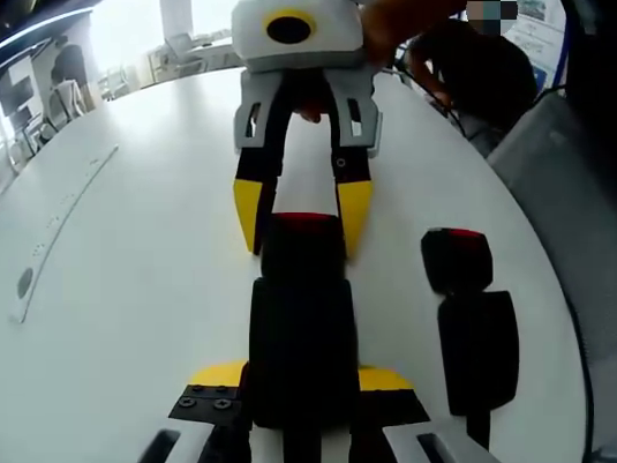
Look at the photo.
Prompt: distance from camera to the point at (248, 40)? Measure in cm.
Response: about 11.4 centimetres

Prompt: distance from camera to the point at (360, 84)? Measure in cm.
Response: about 13.7 centimetres

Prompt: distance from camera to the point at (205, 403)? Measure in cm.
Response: about 6.2 centimetres

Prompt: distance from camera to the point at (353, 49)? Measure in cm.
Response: about 11.5 centimetres

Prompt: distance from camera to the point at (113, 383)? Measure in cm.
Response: about 9.5 centimetres

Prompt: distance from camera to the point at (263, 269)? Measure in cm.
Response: about 13.6 centimetres

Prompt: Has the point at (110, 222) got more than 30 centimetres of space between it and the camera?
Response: no

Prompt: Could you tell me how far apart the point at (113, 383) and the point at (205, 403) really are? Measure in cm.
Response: about 10.2 centimetres

